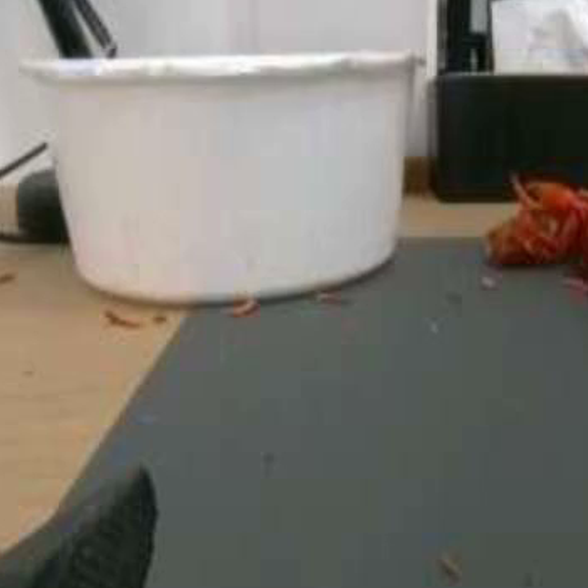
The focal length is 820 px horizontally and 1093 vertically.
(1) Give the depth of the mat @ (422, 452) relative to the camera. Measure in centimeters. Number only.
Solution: 27.3
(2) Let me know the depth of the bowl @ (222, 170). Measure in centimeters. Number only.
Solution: 39.1
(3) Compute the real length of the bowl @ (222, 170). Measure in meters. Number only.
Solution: 0.181
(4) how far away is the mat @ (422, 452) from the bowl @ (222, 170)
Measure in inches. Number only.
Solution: 7.0
